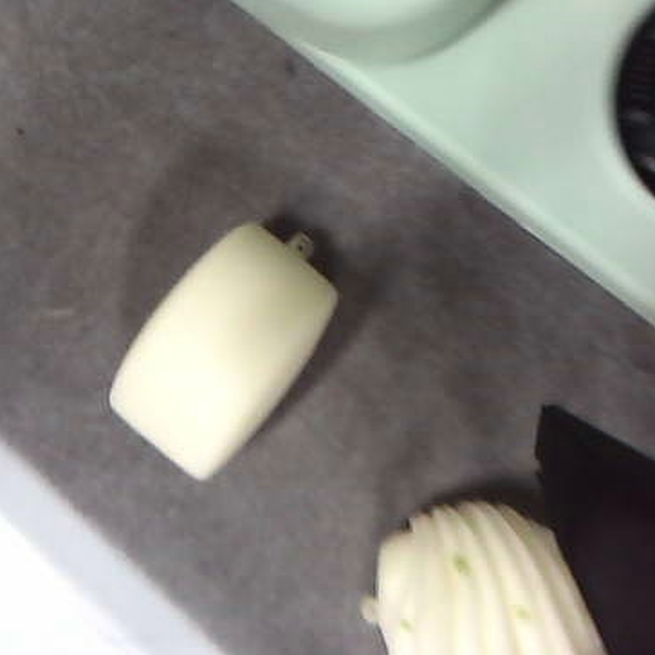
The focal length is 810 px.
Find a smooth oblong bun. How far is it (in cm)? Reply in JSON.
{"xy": [222, 345], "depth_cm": 19.2}
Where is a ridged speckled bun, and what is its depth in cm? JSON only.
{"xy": [484, 594], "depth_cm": 18.9}
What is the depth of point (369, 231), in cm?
22.6
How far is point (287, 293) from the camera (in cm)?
19.8
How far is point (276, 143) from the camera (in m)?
0.233
